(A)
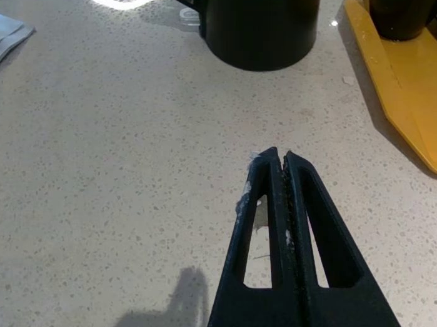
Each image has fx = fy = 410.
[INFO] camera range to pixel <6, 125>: 0.437 metres
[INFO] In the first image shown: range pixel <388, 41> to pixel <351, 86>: 0.088 metres
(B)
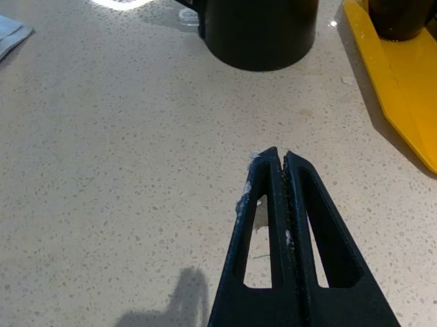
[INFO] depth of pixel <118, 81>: 0.463 metres
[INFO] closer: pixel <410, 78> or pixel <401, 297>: pixel <401, 297>
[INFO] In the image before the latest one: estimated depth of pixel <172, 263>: 0.350 metres
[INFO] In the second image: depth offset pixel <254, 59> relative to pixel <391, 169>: 0.060 metres
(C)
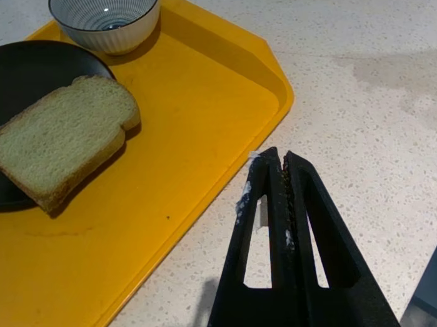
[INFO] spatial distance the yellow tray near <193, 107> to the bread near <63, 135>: 0.133 metres
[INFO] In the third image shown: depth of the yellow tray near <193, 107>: 0.441 metres
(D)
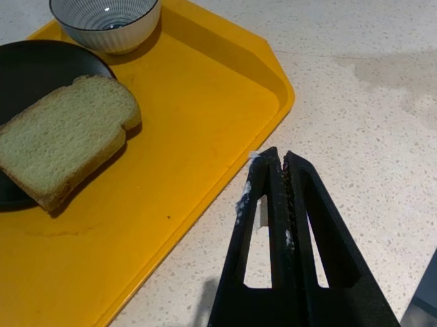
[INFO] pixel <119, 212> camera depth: 0.378 metres
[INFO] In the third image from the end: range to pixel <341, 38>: 0.490 metres
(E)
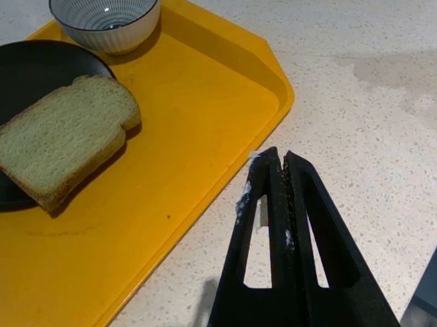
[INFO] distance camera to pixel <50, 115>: 0.398 metres
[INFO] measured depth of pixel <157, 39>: 0.497 metres
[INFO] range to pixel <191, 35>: 0.481 metres
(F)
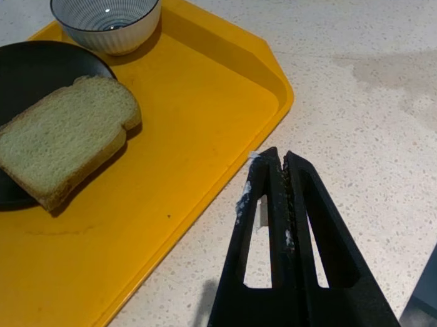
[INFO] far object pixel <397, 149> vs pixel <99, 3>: pixel <99, 3>
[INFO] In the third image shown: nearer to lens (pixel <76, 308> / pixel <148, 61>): pixel <76, 308>
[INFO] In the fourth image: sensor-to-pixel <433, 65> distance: 0.463 metres
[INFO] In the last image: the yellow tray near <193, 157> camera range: 0.410 metres
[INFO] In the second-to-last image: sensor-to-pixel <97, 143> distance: 0.376 metres
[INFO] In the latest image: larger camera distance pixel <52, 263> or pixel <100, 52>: pixel <100, 52>
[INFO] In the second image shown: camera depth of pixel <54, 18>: 0.521 metres
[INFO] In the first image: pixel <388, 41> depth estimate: 0.481 metres
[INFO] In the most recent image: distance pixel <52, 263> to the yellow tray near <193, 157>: 0.158 metres
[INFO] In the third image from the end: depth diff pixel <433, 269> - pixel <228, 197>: 0.501 metres
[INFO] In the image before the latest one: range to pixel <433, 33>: 0.492 metres
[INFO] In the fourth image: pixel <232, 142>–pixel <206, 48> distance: 0.130 metres
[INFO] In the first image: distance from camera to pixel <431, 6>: 0.432 metres
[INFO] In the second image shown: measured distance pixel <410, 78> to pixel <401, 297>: 0.249 metres
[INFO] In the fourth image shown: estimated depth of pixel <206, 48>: 0.477 metres
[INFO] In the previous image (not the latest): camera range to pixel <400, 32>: 0.495 metres
